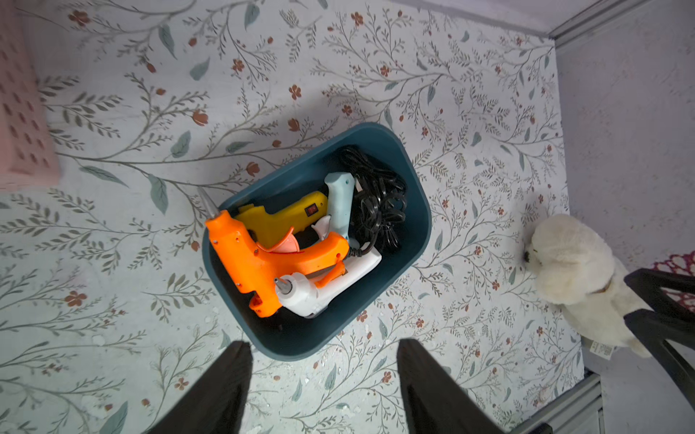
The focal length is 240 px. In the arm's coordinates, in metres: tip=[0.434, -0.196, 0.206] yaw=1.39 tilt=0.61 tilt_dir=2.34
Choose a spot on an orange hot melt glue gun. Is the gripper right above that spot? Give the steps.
Orange hot melt glue gun: at (262, 258)
Spot straight below the gripper: (276, 279)
Error right in the image ≈ -0.010 m
Error up in the image ≈ 0.016 m
Image right, in the arm's axes = (cos(yaw), sin(yaw)) = (cos(1.39), sin(1.39)) = (0.180, 0.984)
Image up, in the arm's axes = (-sin(yaw), cos(yaw)) = (-0.984, 0.180)
Move = error right × image right + error up × image up = -0.010 × (0.180, 0.984) + 0.016 × (-0.984, 0.180) = (-0.018, -0.007) m
Target = tip + move = (0.434, -0.196) + (-0.018, -0.007) = (0.416, -0.203) m
Length of the move = √((-0.018)² + (-0.007)²) = 0.019 m
Lined up (within 0.02 m)? 0.019 < 0.02, so yes
